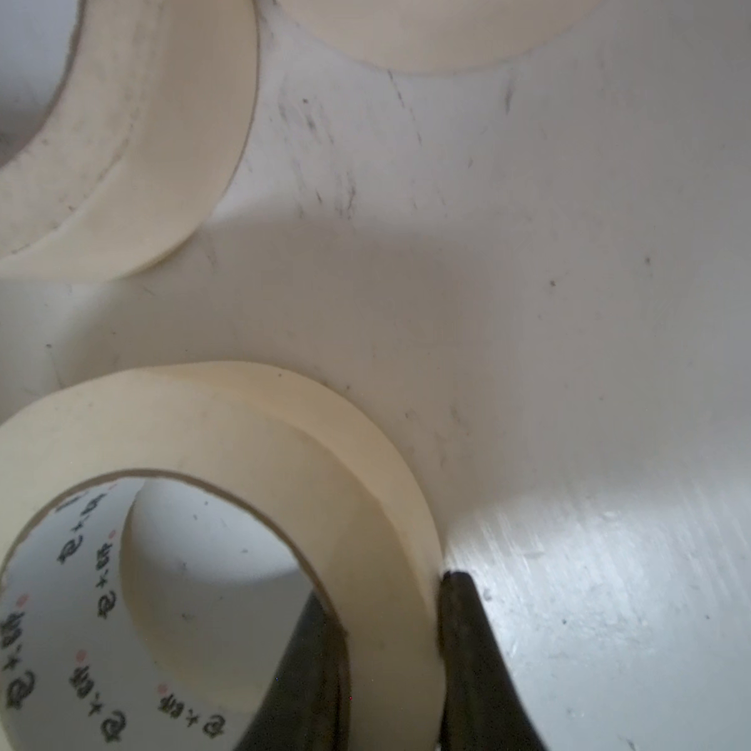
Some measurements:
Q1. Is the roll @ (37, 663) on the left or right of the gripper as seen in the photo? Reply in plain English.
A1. Left!

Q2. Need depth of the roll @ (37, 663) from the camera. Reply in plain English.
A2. 10.2 cm or so.

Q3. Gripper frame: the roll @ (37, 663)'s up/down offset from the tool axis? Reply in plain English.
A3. Roughly 1.7 cm down.

